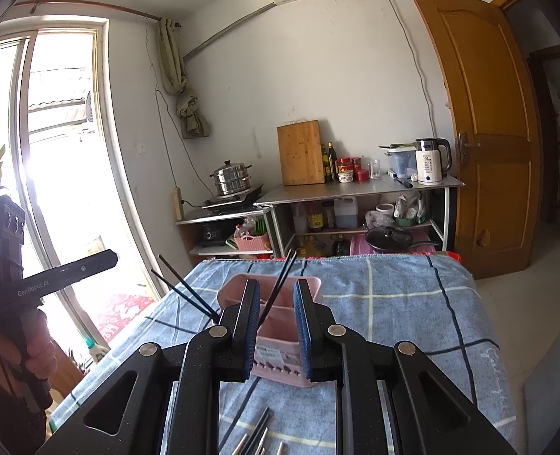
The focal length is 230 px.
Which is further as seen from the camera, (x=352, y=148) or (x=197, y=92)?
(x=197, y=92)

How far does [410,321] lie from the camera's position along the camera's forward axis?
1.102 feet

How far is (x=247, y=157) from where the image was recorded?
171.9 cm

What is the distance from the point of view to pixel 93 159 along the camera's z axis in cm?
233.3

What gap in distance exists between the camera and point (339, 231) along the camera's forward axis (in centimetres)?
153.6

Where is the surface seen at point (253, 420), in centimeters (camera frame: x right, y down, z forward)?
(-3.4, 26.6, 23.3)

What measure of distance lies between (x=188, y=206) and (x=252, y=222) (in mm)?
572

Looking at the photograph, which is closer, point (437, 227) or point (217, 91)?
point (437, 227)

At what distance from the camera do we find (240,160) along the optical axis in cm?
174.2

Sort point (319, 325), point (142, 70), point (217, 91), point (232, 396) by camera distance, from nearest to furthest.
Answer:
point (319, 325) < point (232, 396) < point (142, 70) < point (217, 91)

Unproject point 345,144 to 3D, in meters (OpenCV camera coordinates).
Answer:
(0.449, -0.566, 1.462)

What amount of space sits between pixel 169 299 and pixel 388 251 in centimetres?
109.9

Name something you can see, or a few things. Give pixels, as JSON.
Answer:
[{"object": "window", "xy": [56, 147]}]

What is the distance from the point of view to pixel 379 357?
0.216 feet

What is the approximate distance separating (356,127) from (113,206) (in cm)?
172.2

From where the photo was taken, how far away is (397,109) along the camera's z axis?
1.251 m

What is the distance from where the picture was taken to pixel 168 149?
4.813ft

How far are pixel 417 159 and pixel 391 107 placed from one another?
0.508 meters
